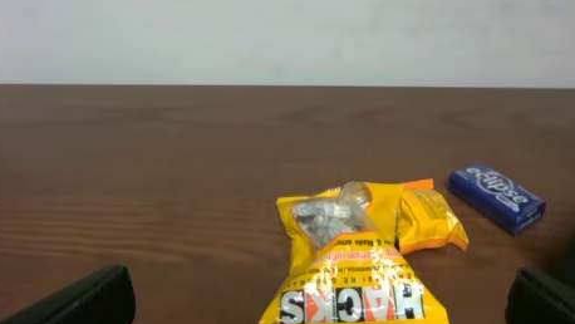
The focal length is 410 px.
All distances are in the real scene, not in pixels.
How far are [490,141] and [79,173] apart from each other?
45.3cm

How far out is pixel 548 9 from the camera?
0.519 m

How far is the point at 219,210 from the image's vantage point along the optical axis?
0.379 metres

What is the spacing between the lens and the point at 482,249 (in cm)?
32.4

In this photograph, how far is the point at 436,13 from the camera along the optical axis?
1.762 feet

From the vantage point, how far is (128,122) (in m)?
0.529

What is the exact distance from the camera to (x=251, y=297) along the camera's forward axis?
0.298 metres

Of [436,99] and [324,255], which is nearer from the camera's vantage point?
[324,255]

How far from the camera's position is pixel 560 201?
0.366m

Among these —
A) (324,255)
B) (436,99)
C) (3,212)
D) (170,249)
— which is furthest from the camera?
(436,99)

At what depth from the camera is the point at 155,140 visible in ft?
1.607

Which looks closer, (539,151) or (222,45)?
(539,151)

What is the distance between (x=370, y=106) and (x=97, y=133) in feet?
1.143

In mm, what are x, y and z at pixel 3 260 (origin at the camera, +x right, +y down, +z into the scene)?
(-224, 78, 340)

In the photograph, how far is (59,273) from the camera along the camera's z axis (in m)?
0.326

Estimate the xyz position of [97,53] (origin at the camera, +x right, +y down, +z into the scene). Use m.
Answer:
(-0.282, -0.162, 0.619)

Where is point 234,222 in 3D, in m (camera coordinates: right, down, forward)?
(-0.046, 0.053, 0.364)

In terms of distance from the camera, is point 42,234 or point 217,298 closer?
point 217,298

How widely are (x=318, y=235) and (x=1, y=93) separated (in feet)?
1.881

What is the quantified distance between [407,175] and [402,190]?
0.258 ft

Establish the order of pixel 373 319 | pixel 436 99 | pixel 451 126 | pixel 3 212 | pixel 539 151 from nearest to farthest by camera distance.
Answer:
pixel 373 319, pixel 3 212, pixel 539 151, pixel 451 126, pixel 436 99

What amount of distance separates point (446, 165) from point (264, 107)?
25.2cm

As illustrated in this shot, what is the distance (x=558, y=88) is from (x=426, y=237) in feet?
1.421
